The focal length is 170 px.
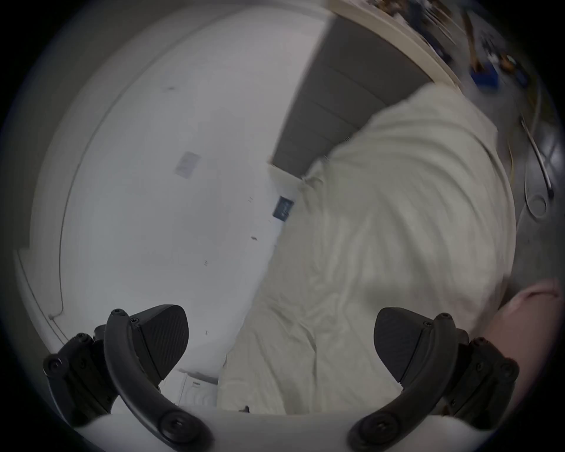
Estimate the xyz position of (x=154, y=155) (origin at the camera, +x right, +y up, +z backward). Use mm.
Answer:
(-1119, 618, -1094)

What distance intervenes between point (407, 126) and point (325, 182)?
0.34 metres

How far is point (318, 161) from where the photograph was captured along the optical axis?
656 mm

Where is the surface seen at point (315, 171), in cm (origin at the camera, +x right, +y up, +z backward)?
(13.6, 23.1, -66.8)

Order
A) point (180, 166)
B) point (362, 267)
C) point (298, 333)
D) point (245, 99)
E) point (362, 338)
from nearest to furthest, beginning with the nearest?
1. point (362, 338)
2. point (362, 267)
3. point (298, 333)
4. point (180, 166)
5. point (245, 99)

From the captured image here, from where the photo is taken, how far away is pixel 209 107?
47.06 inches

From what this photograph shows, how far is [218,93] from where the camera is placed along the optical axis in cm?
120.6

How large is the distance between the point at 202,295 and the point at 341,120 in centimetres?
147.4

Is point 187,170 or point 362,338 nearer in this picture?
point 362,338

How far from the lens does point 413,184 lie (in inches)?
8.43

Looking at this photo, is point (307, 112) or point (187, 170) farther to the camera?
point (187, 170)

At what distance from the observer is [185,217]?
3.860ft

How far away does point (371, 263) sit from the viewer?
271mm

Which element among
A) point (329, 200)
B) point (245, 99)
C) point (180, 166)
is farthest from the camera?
point (245, 99)

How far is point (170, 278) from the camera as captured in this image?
114.2cm

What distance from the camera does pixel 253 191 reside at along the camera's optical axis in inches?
50.98

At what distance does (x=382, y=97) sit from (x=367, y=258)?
1.380ft

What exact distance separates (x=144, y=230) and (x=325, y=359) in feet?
4.95

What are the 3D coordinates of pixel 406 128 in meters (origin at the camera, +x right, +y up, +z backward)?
(0.240, 0.189, -0.226)

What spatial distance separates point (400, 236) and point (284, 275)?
53.4cm

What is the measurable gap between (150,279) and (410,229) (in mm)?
1662

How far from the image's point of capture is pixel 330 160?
0.55 metres

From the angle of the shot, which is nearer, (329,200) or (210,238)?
(329,200)
